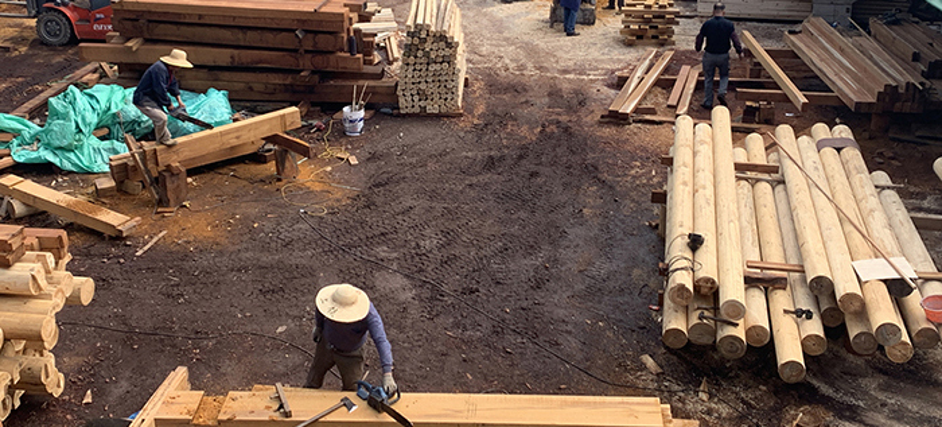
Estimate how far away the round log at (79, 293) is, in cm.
812.5
